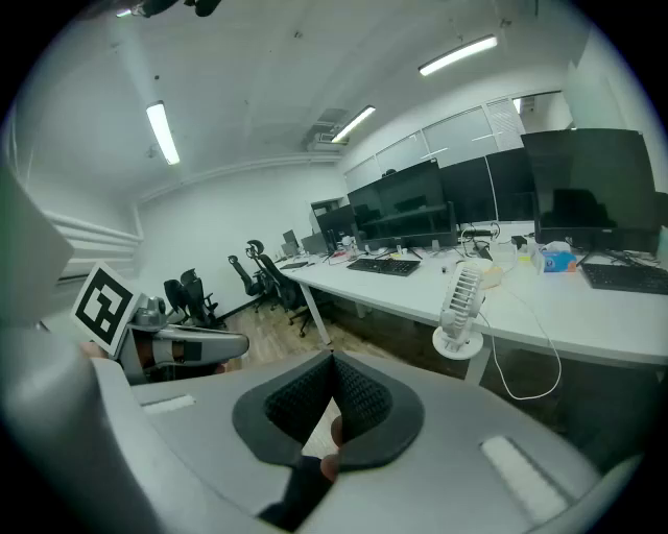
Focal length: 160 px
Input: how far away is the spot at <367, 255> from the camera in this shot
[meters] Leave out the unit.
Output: 1.18
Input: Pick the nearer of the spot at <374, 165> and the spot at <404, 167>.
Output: spot at <404, 167>
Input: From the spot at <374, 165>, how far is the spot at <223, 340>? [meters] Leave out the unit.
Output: 4.24
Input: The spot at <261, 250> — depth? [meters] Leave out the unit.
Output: 1.52
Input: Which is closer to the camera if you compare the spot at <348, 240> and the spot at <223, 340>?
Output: spot at <223, 340>
